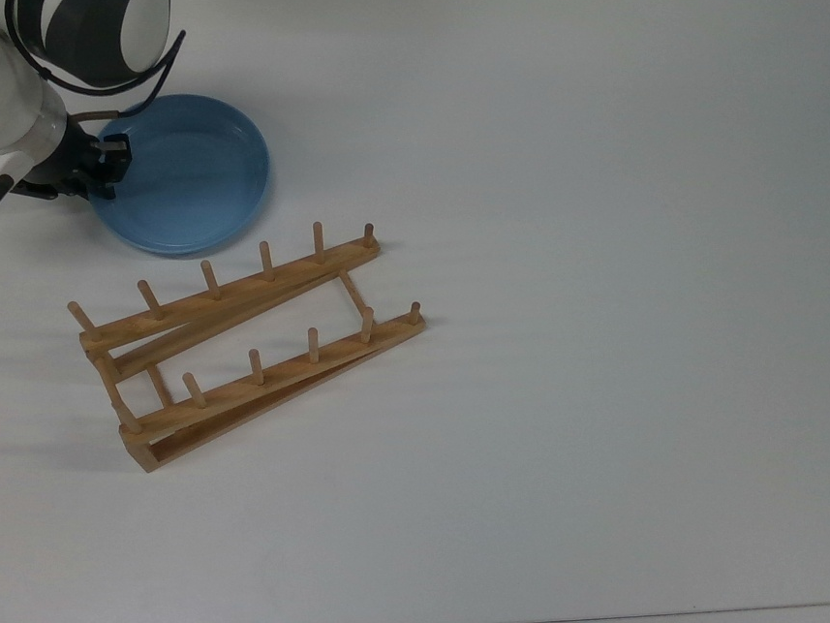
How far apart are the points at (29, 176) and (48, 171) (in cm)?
2.0
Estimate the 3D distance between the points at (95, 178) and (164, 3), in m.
0.266
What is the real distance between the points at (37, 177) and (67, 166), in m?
0.029
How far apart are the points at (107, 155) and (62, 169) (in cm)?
6.7
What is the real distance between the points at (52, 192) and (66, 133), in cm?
13.2
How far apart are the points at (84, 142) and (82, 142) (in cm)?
0.6
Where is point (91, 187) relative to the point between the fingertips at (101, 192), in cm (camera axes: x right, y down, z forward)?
-0.8, -0.4, -0.9
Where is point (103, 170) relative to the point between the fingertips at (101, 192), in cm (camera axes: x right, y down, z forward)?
1.8, -1.8, -5.1
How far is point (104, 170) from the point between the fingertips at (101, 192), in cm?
5.8
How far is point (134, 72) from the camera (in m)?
0.666
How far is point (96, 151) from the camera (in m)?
0.832
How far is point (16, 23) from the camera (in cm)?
64.5
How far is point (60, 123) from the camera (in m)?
0.746
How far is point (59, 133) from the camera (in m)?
0.750
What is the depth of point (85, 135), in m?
0.816
